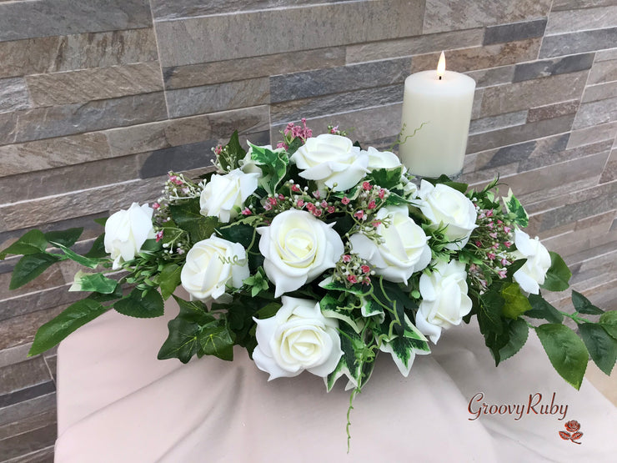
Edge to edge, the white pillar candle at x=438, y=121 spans 7.0 cm.
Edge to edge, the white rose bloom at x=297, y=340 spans 7.3 cm.
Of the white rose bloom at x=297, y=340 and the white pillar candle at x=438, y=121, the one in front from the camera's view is the white rose bloom.
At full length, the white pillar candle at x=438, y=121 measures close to 12.9 cm.
